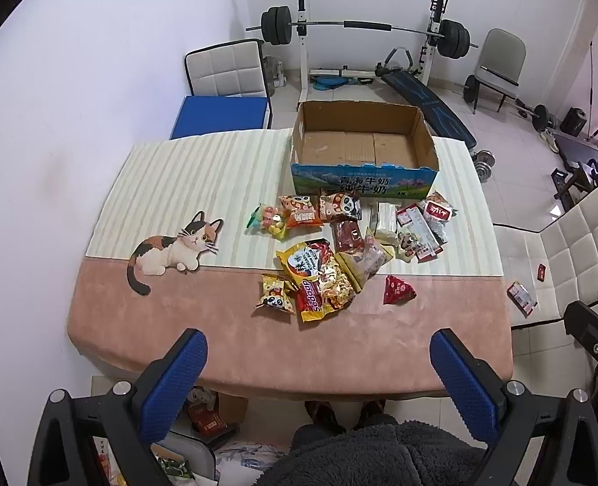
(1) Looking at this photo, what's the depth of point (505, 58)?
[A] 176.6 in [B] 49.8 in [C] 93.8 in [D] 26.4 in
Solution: B
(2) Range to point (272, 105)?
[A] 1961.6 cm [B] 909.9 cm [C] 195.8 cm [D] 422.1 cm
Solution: C
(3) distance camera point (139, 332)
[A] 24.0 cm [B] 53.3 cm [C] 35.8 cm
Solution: B
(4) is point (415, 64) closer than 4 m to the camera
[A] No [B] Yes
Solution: B
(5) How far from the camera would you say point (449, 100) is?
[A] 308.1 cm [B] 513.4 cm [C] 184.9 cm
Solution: C
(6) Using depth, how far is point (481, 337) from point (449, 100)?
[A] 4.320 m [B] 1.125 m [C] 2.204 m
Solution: C
